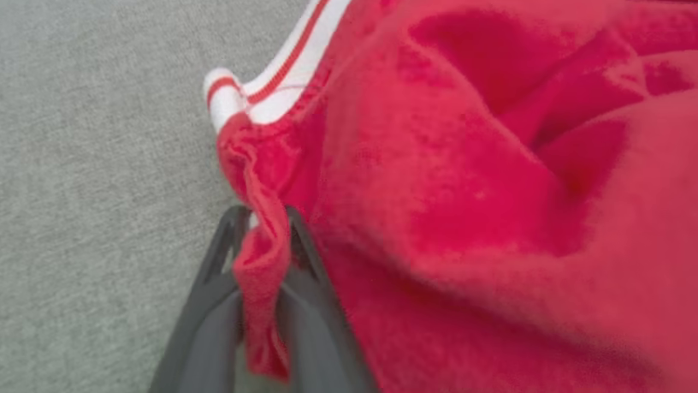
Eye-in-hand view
- Would you say point (121, 34) lies more than 0.4 meters from where the camera is?
- No.
- Would you say point (435, 107) lies more than 0.07 meters from where the camera is?
- Yes.
- Would you say point (97, 208) lies more than 0.07 meters from where the camera is?
- Yes.
- Would you say point (45, 392) lies more than 0.06 meters from where the camera is?
- Yes.
- Would you say point (90, 116) lies more than 0.07 meters from where the camera is?
- Yes.
- Would you say point (102, 52) lies more than 0.2 meters from where the camera is?
- No.
- Depth of point (51, 70) from the viewer? Give it in m.
- Depth: 0.141 meters.
- Distance between point (435, 107) and point (51, 70) please
Give it in m.
- Roughly 0.143 meters.
